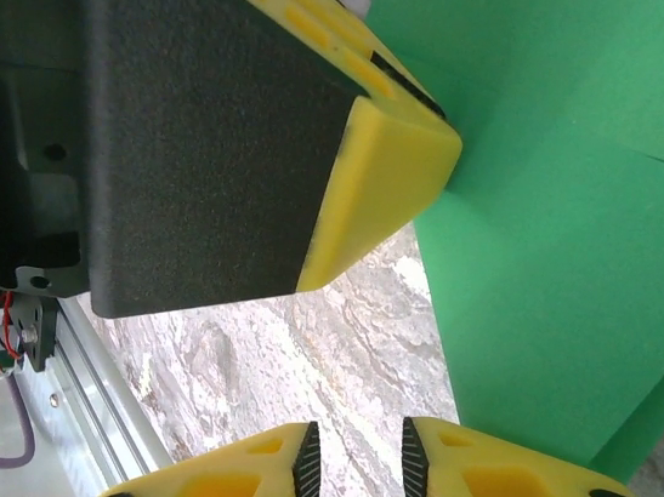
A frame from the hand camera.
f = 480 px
The depth of point [274, 232] is 73 mm.
In this image, the depth of point [205, 233] is roughly 71 mm.
In camera coordinates, point [273, 458] has a depth of 73 mm.
